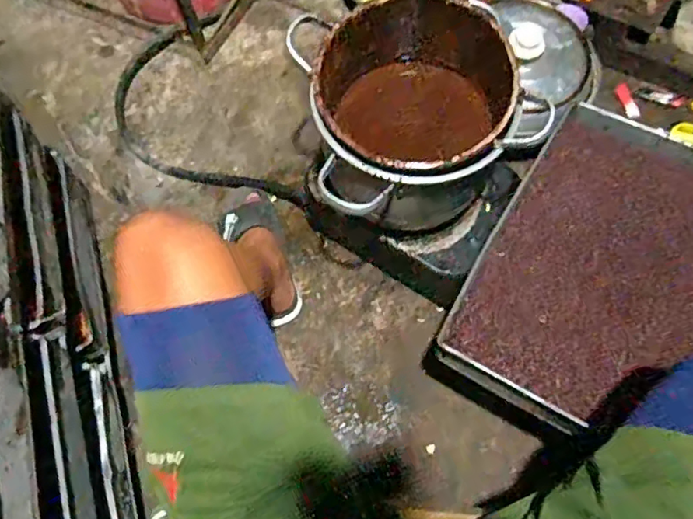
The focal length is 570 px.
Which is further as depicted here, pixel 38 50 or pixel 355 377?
pixel 38 50

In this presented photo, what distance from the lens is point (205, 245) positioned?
0.51 meters

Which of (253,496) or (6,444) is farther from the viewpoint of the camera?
(6,444)

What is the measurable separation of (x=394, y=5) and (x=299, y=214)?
0.38 meters

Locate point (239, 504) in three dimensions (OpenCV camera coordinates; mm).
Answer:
(-87, 201, 451)

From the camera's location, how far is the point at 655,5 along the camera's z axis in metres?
1.09

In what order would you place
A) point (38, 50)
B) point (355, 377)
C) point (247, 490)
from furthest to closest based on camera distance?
1. point (38, 50)
2. point (355, 377)
3. point (247, 490)

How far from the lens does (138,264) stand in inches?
18.65

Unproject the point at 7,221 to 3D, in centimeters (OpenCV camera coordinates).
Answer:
(-41.8, -4.6, 70.5)

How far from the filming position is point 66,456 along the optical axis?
2.128 ft

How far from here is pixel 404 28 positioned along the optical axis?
0.81m

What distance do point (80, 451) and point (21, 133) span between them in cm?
45.4

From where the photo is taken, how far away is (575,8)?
3.683 ft

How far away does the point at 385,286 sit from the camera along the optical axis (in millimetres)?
971

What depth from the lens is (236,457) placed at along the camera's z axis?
0.46m

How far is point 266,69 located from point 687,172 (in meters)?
0.83

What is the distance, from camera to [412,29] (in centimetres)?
81.2

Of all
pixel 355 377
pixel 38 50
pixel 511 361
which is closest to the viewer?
pixel 511 361

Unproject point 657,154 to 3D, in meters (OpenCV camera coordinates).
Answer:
(0.459, -0.153, 0.839)

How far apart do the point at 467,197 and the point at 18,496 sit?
2.340ft

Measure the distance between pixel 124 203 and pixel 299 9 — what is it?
61.2 centimetres

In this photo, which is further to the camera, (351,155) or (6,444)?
(351,155)

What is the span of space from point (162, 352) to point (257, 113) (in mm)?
806
